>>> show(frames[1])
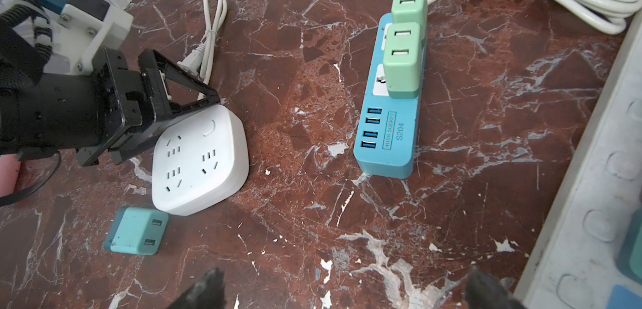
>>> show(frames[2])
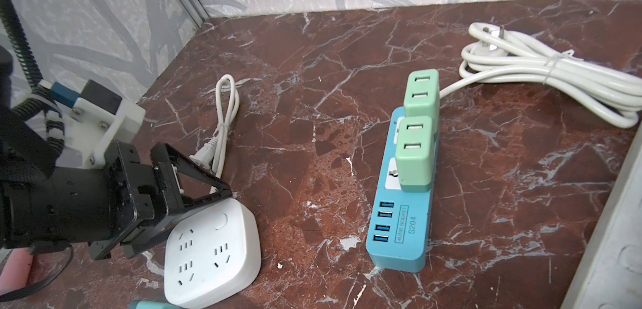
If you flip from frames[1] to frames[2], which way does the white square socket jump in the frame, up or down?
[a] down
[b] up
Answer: a
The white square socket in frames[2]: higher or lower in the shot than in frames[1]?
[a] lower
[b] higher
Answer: a
